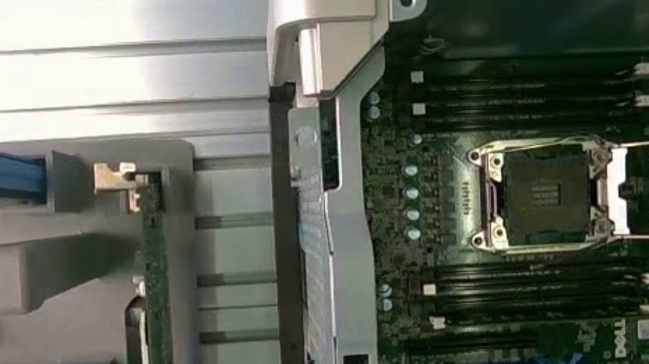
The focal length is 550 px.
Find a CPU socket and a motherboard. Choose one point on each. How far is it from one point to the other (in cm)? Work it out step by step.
CPU socket: at (543, 184), depth ≈ 36.1 cm
Motherboard: at (546, 221), depth ≈ 36.2 cm
Gap across the image ≈ 2.4 cm
Depth gap = 36.2 − 36.1 = 0.1 cm
Total distance = √(gap across the image² + depth gap²) = √(2.4² + 0.1²) = 2.4 cm
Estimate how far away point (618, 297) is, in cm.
36.1
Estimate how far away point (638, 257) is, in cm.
36.4
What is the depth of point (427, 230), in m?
0.361
